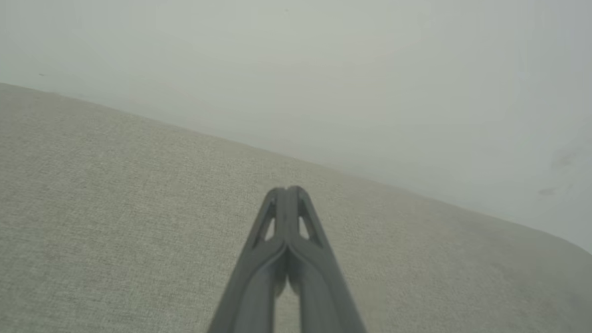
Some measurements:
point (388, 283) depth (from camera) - 0.30 meters
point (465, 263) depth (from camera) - 0.37 meters
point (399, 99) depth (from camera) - 0.65 meters
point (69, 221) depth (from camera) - 0.24 meters
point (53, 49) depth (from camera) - 0.57 meters
